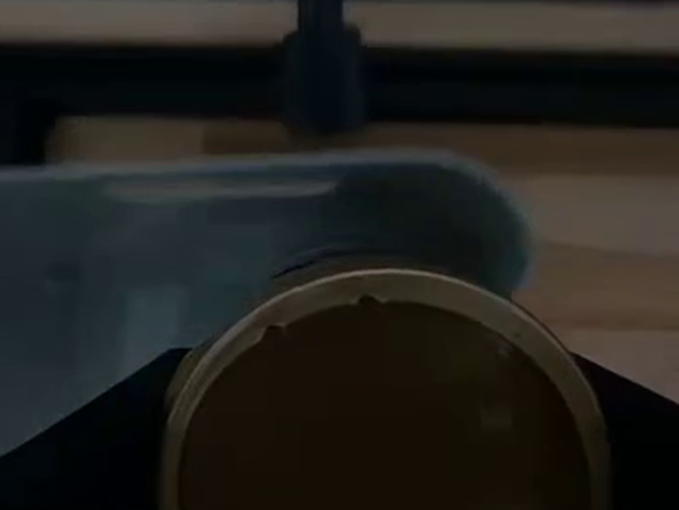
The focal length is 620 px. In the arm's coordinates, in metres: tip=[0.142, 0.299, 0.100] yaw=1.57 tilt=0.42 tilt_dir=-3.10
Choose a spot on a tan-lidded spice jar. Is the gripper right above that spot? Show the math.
Tan-lidded spice jar: at (385, 444)
Where the gripper would land: (360, 382)
Offset right in the picture ≈ 0.001 m
Offset up in the picture ≈ -0.006 m
Picture right, in the arm's axes = (cos(yaw), sin(yaw)) = (cos(1.57), sin(1.57)) = (0.001, 1.000)
Picture up, in the arm's axes = (-sin(yaw), cos(yaw)) = (-1.000, 0.001)
Move = offset right × picture right + offset up × picture up = 0.001 × (0.001, 1.000) + (-0.006) × (-1.000, 0.001) = (0.006, 0.001) m
Goal = tip + move = (0.142, 0.299) + (0.006, 0.001) = (0.148, 0.300) m
Distance to move = √(0.006² + 0.001²) = 0.006 m
Lined up (within 0.02 m)? 0.006 < 0.02, so yes
